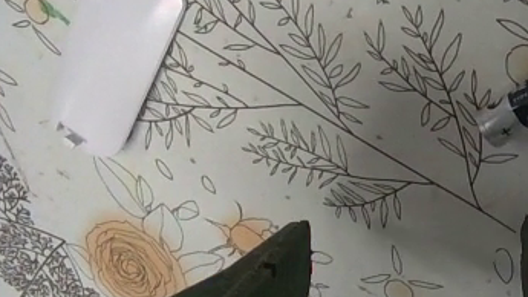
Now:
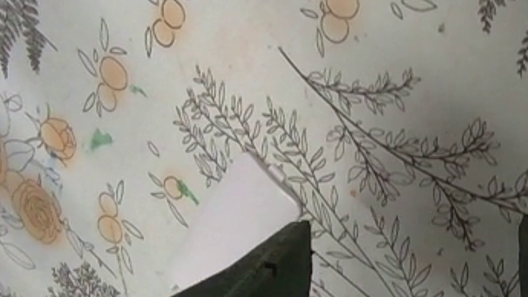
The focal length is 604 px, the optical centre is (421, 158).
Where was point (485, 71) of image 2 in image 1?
out of view
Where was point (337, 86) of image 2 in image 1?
out of view
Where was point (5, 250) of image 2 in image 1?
out of view
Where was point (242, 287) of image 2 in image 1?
on the gripper
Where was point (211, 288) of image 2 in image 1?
on the gripper
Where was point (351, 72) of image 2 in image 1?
out of view
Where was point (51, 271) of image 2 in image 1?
out of view
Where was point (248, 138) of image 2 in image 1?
out of view
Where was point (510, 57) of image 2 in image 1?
out of view
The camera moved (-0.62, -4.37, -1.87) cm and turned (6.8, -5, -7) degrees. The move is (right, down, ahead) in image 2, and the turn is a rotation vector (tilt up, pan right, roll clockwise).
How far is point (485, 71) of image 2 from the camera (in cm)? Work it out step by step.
In image 1: out of view, so can't triangulate
Depth ~ 14.5 cm
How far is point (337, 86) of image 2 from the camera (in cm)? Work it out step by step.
In image 1: out of view, so can't triangulate
Depth ~ 16.5 cm
